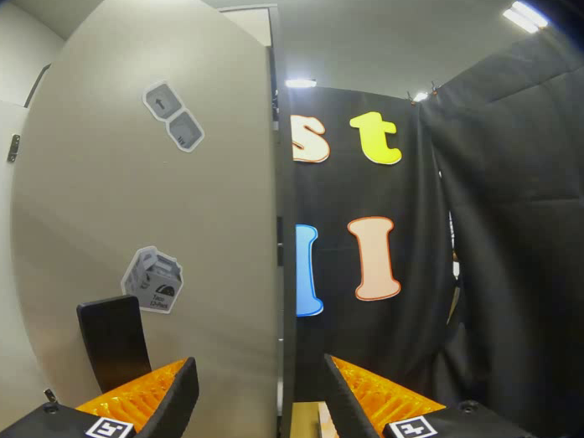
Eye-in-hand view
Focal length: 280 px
distance from camera to the spot at pixel (340, 97):
98.3cm.
distance from camera to the spot at pixel (411, 405):
7.3cm.
distance from camera to the spot at pixel (379, 323):
80.4cm.
